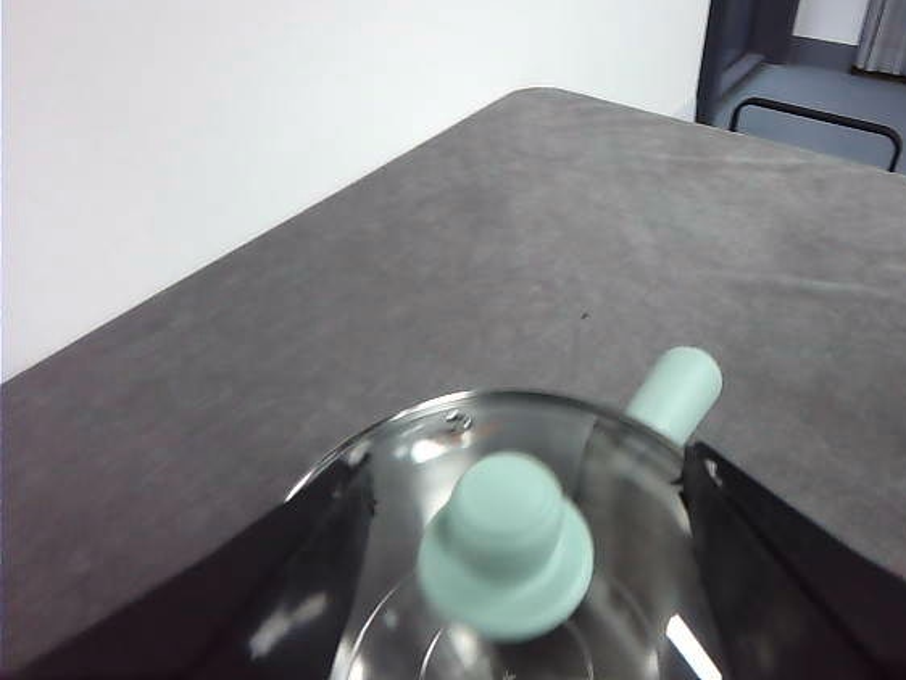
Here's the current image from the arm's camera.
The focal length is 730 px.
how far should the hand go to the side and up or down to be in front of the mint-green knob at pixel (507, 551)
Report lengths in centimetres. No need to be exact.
1 left, then 6 down
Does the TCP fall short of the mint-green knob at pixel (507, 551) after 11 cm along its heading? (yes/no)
no
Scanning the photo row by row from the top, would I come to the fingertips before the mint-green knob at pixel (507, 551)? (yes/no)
yes
